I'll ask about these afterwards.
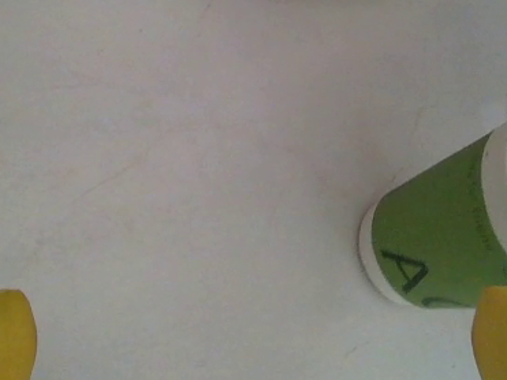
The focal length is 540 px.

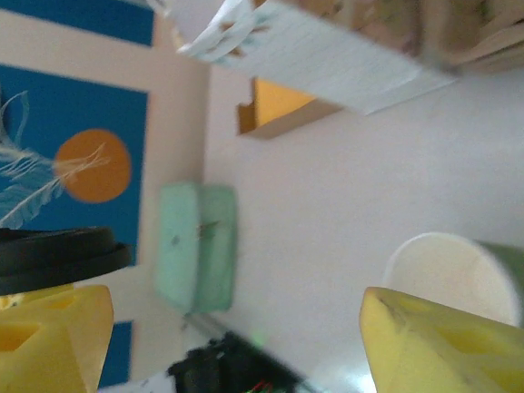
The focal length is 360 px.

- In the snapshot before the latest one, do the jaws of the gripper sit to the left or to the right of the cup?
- left
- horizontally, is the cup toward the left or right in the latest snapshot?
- right
